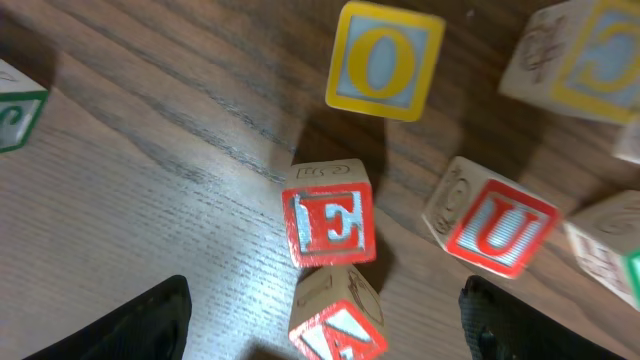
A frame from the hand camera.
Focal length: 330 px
Prompt: In the camera view, does sliding the block at x=387, y=36 toward the green-and-white cube at x=23, y=94 mean moving it right or left?
Response: left

Prompt: Which way does the green-and-white cube at x=23, y=94 slide in the picture if it's pulled toward the red-faced cube at x=327, y=199, right or left?
Response: right

Prompt: If you slide a card upward over the picture from the bottom, which of the red-faced cube at x=327, y=199 or the block at x=387, y=36 disappears later?
Response: the block

